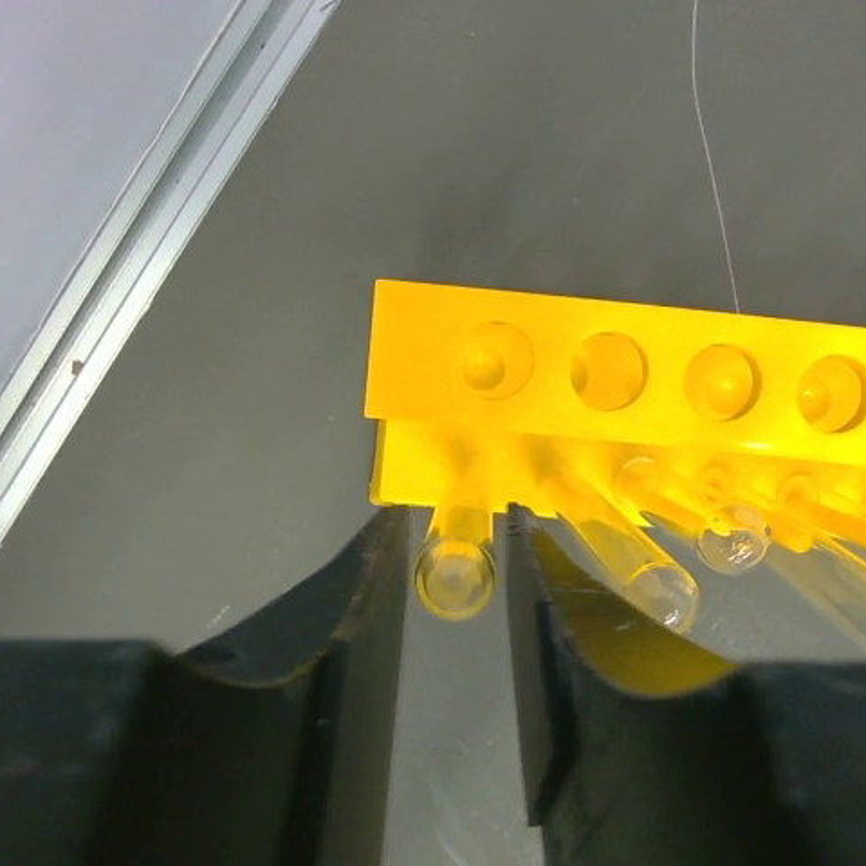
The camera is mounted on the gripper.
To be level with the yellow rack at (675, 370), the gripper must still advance 2.4in.
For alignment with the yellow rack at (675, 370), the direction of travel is right.
